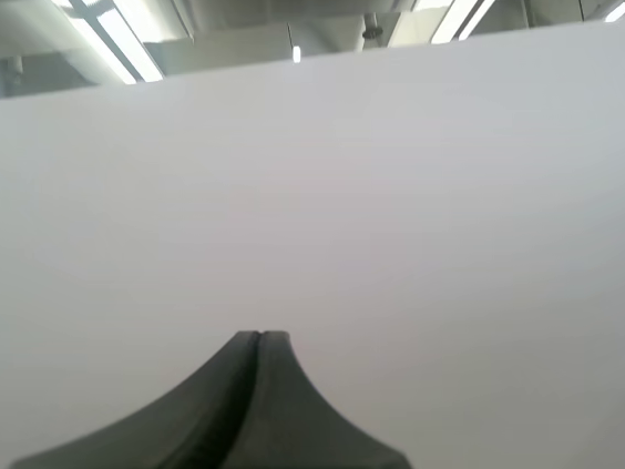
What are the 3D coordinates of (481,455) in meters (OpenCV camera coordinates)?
(0.187, 0.244, 0.471)

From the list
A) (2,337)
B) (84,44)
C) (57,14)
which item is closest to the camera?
(2,337)

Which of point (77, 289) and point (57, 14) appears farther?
point (57, 14)

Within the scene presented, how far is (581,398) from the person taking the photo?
479mm

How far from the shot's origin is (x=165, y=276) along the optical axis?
471 mm

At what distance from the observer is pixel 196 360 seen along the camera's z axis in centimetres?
46.7

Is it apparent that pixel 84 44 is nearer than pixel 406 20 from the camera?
Yes

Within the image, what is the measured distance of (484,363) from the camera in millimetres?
480

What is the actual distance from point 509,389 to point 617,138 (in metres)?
0.317

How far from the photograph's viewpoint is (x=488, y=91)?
19.74 inches

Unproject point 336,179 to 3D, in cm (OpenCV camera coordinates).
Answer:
(2.7, -6.2, 48.7)

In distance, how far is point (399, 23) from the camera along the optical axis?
117.73 inches

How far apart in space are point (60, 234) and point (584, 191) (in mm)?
594

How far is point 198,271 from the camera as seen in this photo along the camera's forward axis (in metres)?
0.473

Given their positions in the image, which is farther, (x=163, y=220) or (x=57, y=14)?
(x=57, y=14)

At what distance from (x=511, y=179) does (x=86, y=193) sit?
0.479 m

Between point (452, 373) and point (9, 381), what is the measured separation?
1.592 feet

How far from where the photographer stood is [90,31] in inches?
84.50

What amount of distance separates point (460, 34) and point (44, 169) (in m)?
2.807

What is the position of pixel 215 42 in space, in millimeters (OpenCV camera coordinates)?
(-644, -1272, 2857)

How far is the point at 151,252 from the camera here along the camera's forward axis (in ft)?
1.548

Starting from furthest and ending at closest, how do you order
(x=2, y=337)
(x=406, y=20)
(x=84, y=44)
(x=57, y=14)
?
1. (x=406, y=20)
2. (x=84, y=44)
3. (x=57, y=14)
4. (x=2, y=337)

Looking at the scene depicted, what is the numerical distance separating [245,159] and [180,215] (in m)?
0.096
